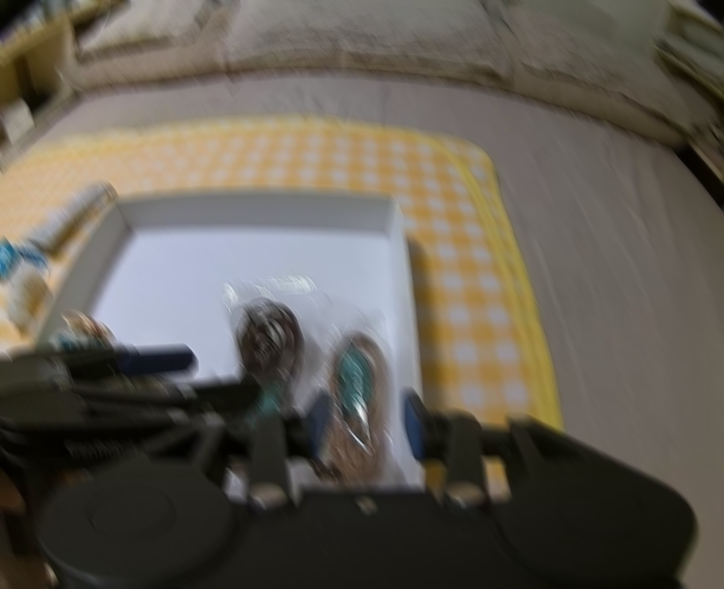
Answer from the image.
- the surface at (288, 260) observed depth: 31.2 cm.
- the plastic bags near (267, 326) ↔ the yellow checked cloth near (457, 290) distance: 17.9 cm.
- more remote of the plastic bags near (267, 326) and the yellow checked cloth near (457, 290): The yellow checked cloth.
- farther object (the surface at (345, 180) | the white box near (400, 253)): The surface at (345, 180).
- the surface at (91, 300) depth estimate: 25.8 cm.
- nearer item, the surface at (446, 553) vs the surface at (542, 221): The surface at (446, 553).
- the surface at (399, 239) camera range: 28.6 cm.
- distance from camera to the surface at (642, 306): 33.2 cm.
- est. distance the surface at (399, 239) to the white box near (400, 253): 1.7 cm.
